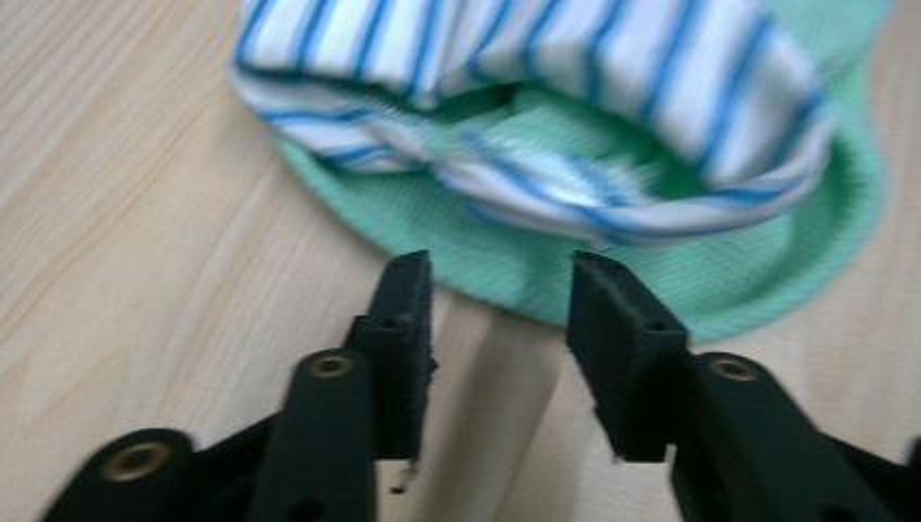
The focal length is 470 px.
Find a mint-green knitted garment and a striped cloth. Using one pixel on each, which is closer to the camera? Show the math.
Mint-green knitted garment: pixel (730, 279), depth ≈ 12.4 cm
Striped cloth: pixel (689, 66), depth ≈ 10.1 cm
Compare the depths: 10.1 < 12.4
Closer: striped cloth
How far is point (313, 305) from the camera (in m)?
0.123
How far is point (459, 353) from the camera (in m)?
0.120
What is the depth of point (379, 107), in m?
0.121
